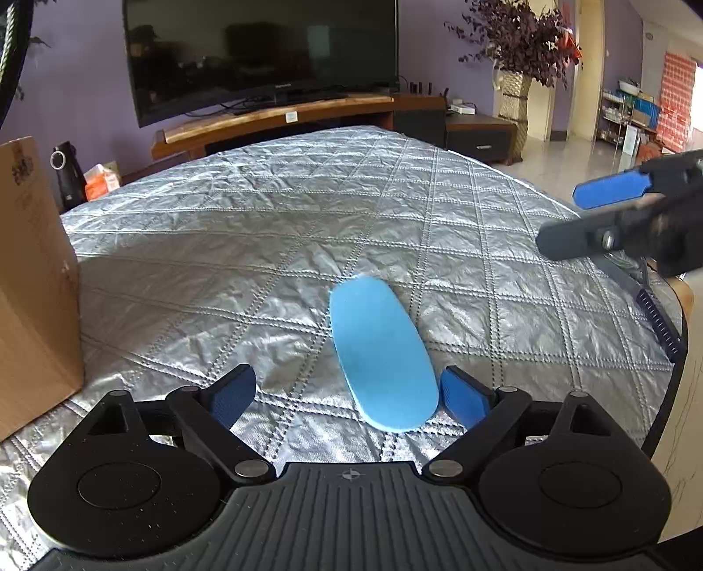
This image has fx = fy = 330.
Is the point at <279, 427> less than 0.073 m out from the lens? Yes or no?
no

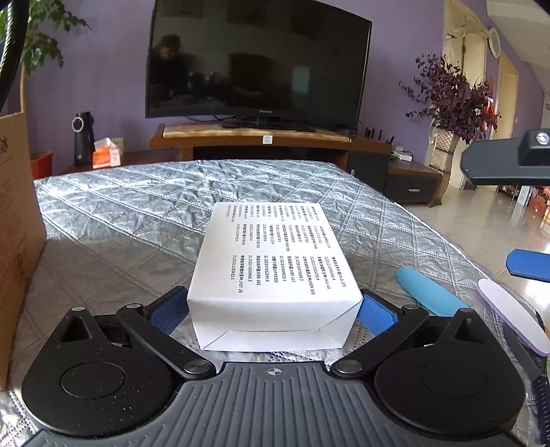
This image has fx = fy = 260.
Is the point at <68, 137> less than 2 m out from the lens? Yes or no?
yes

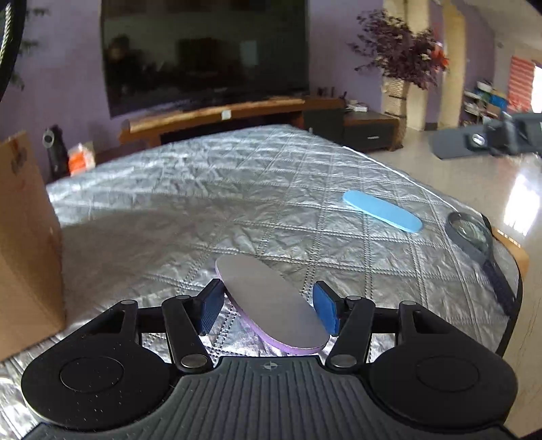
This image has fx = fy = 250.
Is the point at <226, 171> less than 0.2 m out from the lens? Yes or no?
no

